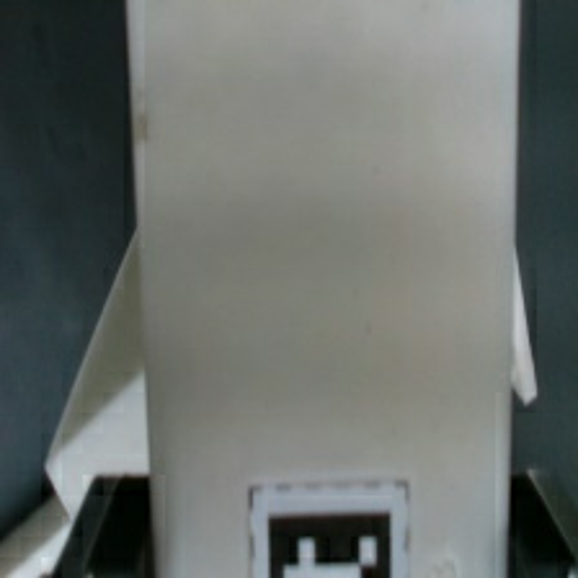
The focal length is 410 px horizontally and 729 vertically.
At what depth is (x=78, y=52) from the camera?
0.20 meters

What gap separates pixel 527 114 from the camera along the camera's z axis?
24.2cm

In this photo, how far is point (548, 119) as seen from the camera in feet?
0.80

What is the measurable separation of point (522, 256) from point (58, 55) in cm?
27.3

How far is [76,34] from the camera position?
20.0cm

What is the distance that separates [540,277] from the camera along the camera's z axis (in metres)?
0.27

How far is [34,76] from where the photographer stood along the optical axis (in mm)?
201

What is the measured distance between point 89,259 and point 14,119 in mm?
51

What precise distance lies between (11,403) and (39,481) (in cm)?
3.2

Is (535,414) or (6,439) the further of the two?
(535,414)

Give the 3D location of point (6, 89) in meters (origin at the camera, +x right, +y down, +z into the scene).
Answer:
(-0.141, -0.054, 0.200)

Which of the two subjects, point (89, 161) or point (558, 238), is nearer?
point (89, 161)

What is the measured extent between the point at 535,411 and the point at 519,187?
0.10 m

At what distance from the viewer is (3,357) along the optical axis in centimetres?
22.6

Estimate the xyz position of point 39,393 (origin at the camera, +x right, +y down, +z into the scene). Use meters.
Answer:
(-0.144, 0.035, 0.234)

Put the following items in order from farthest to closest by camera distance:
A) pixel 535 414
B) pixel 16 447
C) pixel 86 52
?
pixel 535 414, pixel 16 447, pixel 86 52

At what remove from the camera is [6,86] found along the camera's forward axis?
200mm

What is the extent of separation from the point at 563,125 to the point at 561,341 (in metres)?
0.08

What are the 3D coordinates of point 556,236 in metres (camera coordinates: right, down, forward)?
(0.167, -0.017, 0.261)

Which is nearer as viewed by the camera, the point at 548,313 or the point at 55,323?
the point at 55,323

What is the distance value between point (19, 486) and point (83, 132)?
5.08 inches

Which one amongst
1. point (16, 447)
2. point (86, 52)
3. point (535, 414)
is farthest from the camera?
point (535, 414)

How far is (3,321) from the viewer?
8.76 inches
